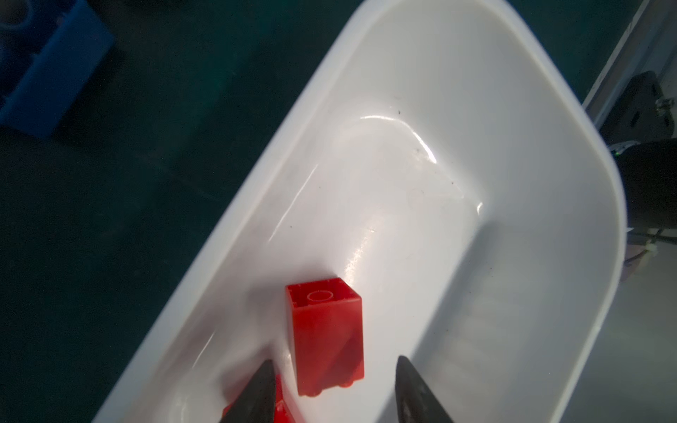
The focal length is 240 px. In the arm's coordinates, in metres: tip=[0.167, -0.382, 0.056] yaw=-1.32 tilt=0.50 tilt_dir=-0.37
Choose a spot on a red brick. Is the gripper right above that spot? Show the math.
Red brick: pixel (321, 330)
Spot straight below the gripper: (324, 352)
Offset right in the picture ≈ -0.001 m
Offset up in the picture ≈ 0.008 m
Picture right, in the arm's axes = (cos(yaw), sin(yaw)) = (cos(-1.32), sin(-1.32)) = (0.248, -0.969)
Picture up, in the arm's axes = (-sin(yaw), cos(yaw)) = (0.969, 0.248)
Move = offset right × picture right + offset up × picture up = -0.001 × (0.248, -0.969) + 0.008 × (0.969, 0.248) = (0.008, 0.003) m
Goal = tip + move = (0.167, -0.382) + (0.008, 0.003) = (0.175, -0.379) m
Distance to move = √(0.008² + 0.003²) = 0.009 m
Lined up (within 0.02 m)? 0.009 < 0.02, so yes
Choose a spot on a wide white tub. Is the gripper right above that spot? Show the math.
Wide white tub: pixel (439, 184)
Spot straight below the gripper: (324, 352)
Offset right in the picture ≈ 0.082 m
Offset up in the picture ≈ 0.073 m
Picture right, in the arm's axes = (cos(yaw), sin(yaw)) = (cos(-1.32), sin(-1.32)) = (0.248, -0.969)
Picture up, in the arm's axes = (-sin(yaw), cos(yaw)) = (0.969, 0.248)
Move = offset right × picture right + offset up × picture up = 0.082 × (0.248, -0.969) + 0.073 × (0.969, 0.248) = (0.091, -0.061) m
Goal = tip + move = (0.167, -0.382) + (0.091, -0.061) = (0.258, -0.443) m
Distance to move = √(0.091² + (-0.061)²) = 0.110 m
Lined up (within 0.02 m)? 0.110 ≥ 0.02, so no
